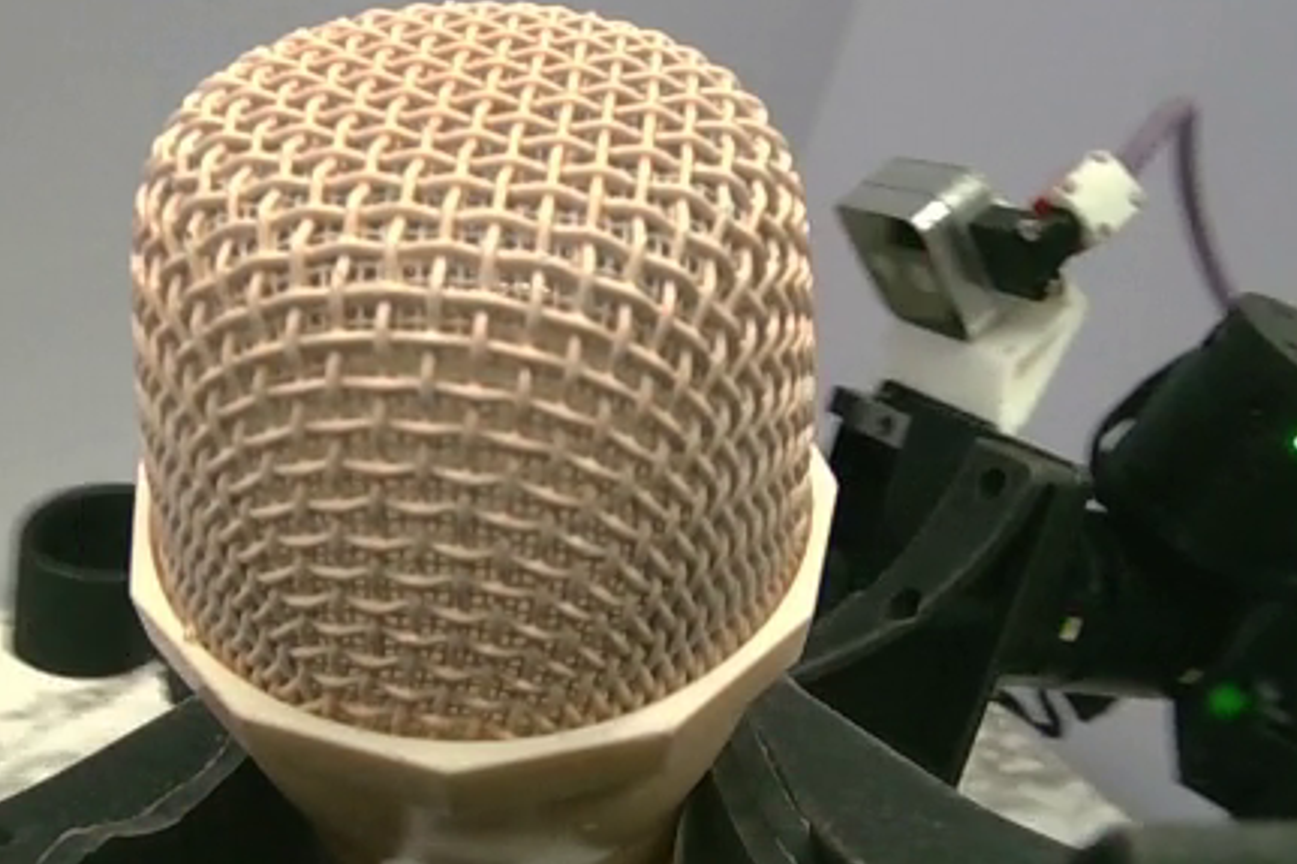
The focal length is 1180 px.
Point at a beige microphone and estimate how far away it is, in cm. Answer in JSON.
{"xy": [489, 489], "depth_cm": 6.4}
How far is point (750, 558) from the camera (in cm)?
7.5
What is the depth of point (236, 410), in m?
0.065
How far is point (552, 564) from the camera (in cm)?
6.6
